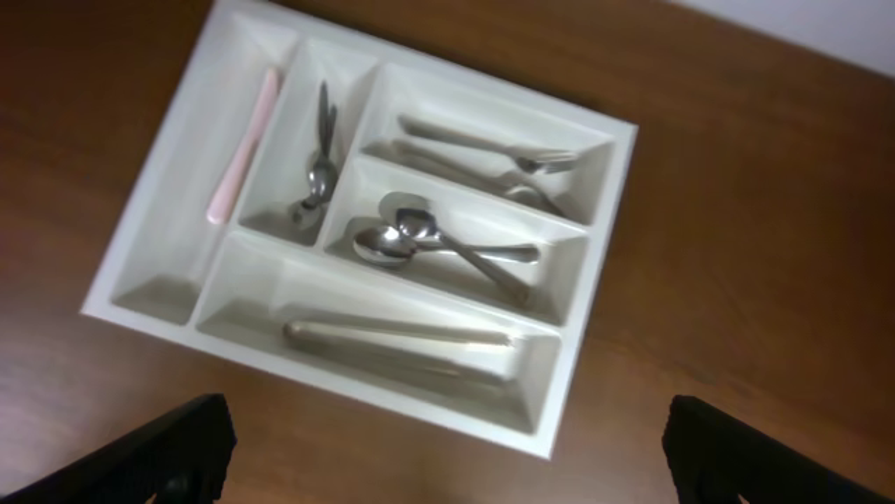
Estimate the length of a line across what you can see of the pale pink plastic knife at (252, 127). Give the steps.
Physical span ≈ 17.9 cm
Endpoints: (214, 223), (276, 70)
Apparent span = √((276 - 214)² + (223 - 70)²) = 165 px
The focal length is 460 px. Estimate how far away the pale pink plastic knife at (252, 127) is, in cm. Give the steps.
Distance = focal length × physical span / apparent span = 460 × 17.9 / 165 = 49.9 cm
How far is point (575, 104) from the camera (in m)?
0.519
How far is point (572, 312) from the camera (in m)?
0.433
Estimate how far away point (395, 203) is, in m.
0.480
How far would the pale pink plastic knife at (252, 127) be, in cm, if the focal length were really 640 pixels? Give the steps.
Distance = focal length × physical span / apparent span = 640 × 17.9 / 165 = 69.4 cm
